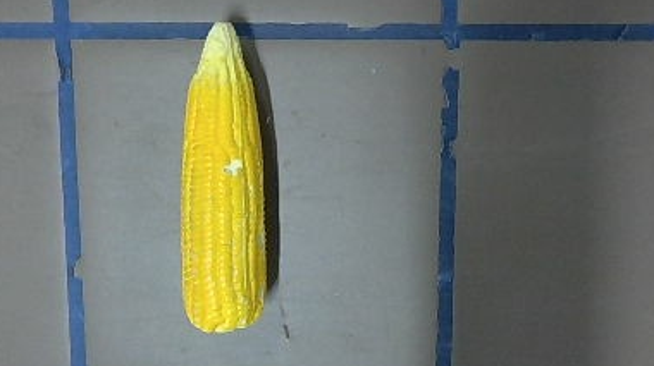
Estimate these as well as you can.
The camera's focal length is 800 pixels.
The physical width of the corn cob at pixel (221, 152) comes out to 47 mm.
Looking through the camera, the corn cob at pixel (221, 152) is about 467 mm away.
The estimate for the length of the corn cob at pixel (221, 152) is 186 mm.
